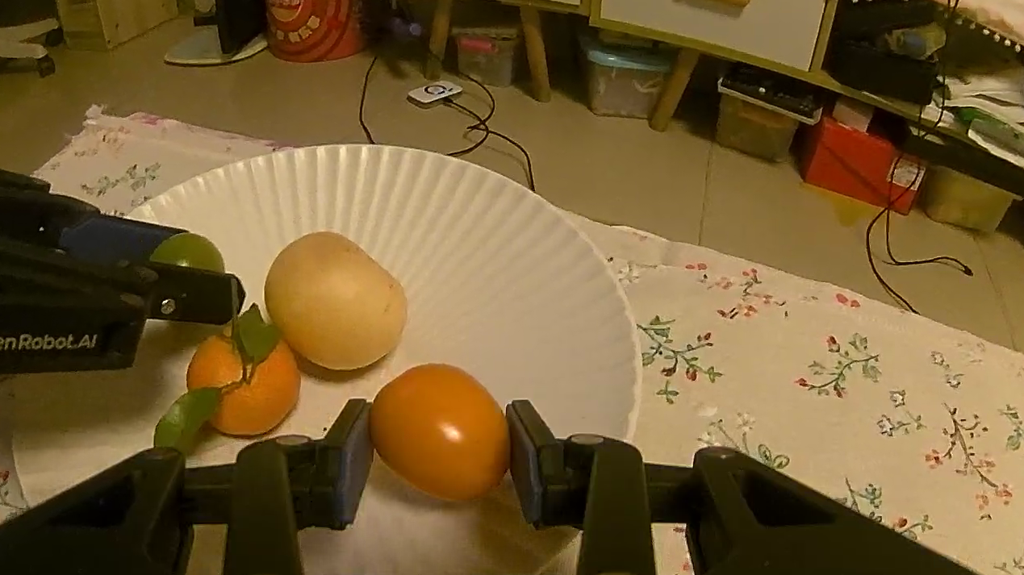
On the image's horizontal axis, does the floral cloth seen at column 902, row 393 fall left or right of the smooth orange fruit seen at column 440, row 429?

Right

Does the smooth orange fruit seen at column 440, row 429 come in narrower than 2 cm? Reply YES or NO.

NO

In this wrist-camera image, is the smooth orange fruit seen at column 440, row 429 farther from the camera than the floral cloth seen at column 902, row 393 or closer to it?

Closer

